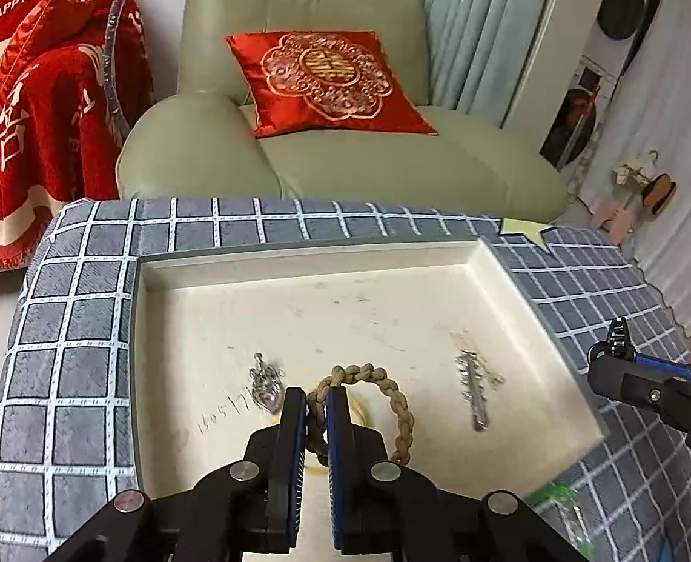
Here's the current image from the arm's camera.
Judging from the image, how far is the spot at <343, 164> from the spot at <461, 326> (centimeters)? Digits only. 43.6
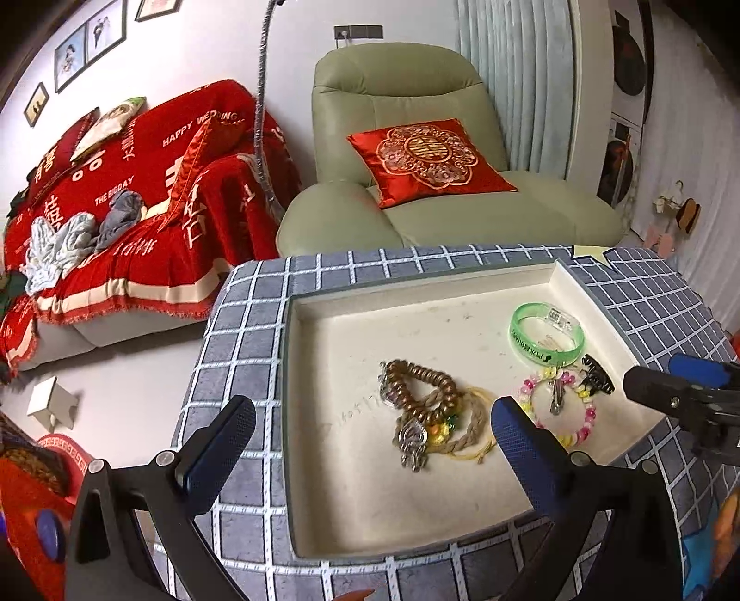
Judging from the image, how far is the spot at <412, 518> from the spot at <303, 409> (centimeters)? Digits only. 10.9
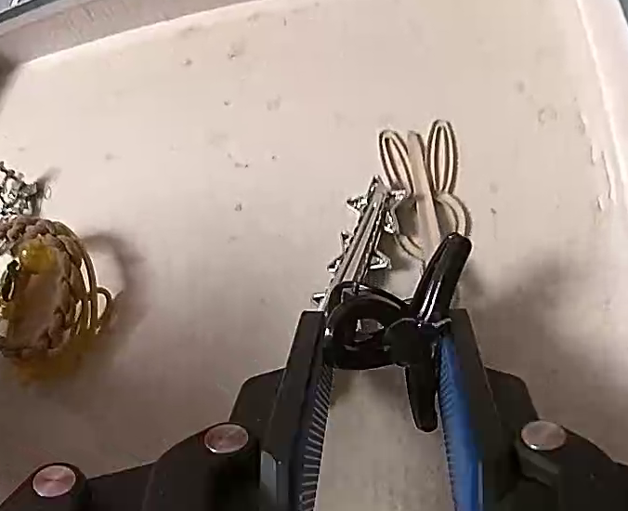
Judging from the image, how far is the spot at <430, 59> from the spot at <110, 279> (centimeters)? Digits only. 12.6
